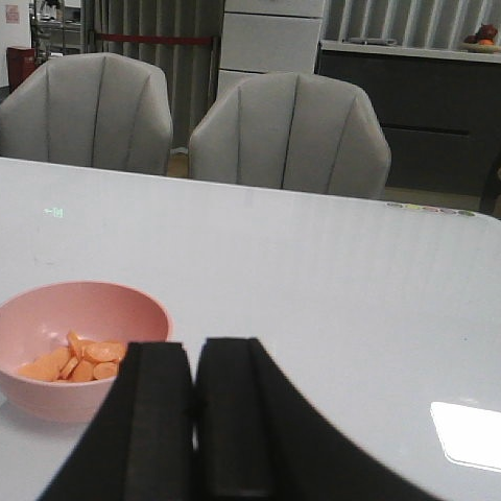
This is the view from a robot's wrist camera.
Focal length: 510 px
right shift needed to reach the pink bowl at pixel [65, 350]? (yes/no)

No

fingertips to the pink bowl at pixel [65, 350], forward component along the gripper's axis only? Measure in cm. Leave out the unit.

25.5

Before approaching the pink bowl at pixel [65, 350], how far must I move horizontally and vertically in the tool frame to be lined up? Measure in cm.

9.8 to the left, 15.7 down

